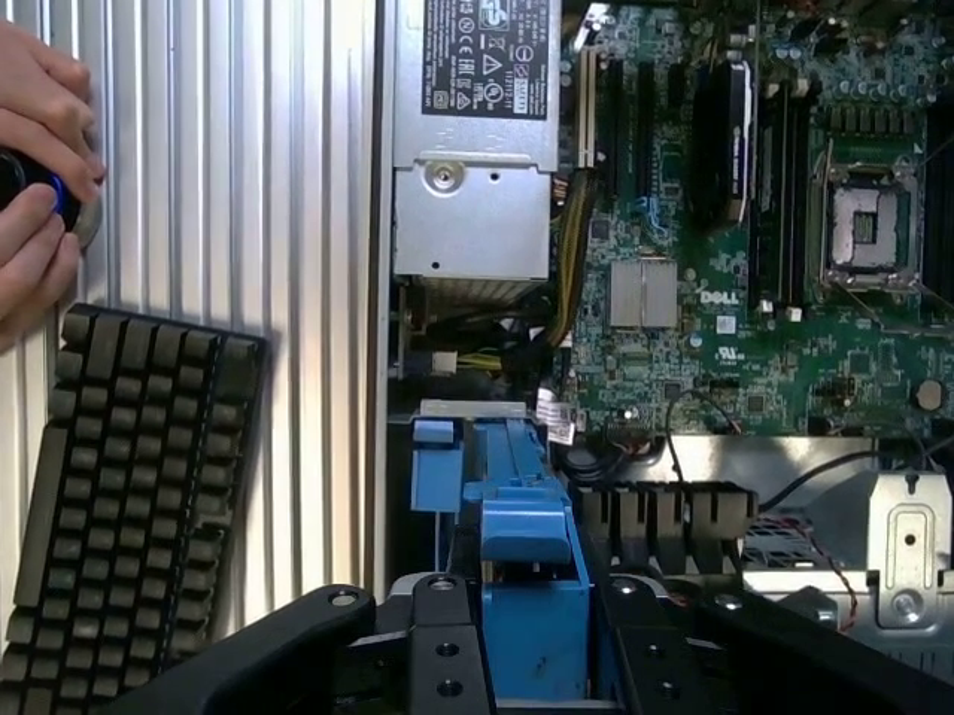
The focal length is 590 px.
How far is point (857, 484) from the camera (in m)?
0.331
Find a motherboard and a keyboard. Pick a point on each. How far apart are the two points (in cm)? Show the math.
Motherboard: at (746, 253), depth ~ 39.5 cm
Keyboard: at (127, 493), depth ~ 36.7 cm
Gap in the image plane ~ 43.2 cm
Depth gap = 39.5 - 36.7 = 2.8 cm
Distance = sqrt(gap in the image plane**2 + depth gap**2) = sqrt(43.2**2 + 2.8**2) = 43.3 cm
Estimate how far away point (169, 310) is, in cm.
39.6
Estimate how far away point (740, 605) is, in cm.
10.6
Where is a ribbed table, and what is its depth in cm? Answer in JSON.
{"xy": [300, 224], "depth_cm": 40.1}
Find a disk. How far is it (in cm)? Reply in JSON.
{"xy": [529, 566], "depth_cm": 12.9}
